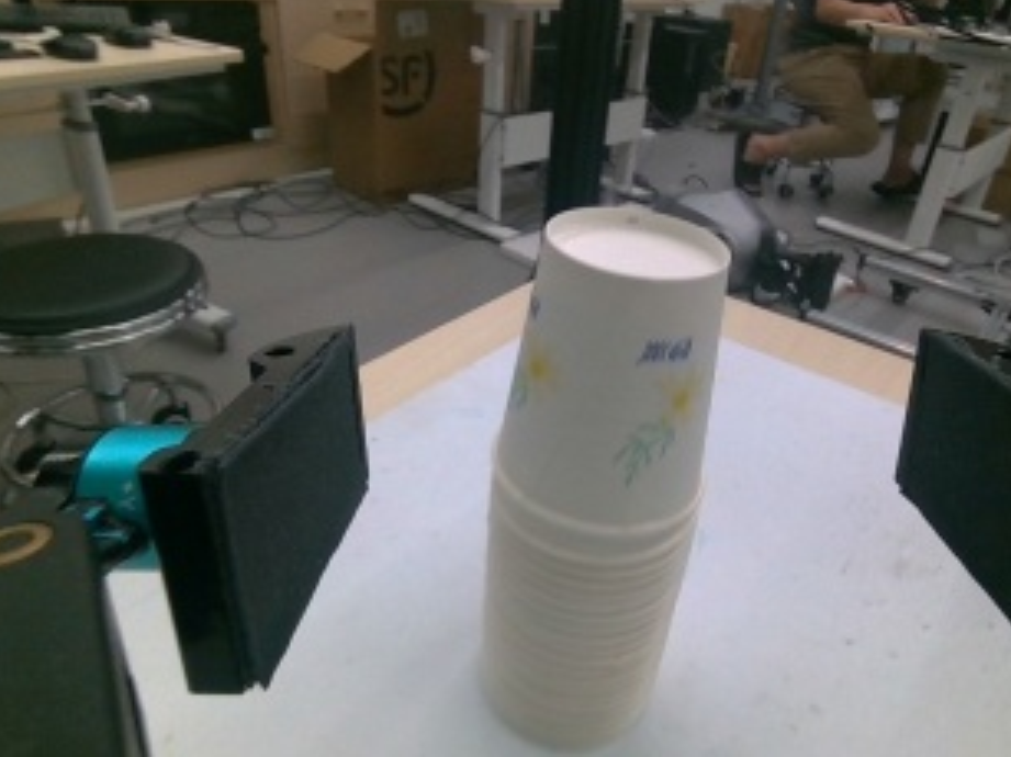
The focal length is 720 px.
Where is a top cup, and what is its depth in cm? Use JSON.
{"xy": [601, 442], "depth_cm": 20.5}
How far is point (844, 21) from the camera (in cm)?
242.7
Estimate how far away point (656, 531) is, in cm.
22.3
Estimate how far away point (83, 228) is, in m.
2.055
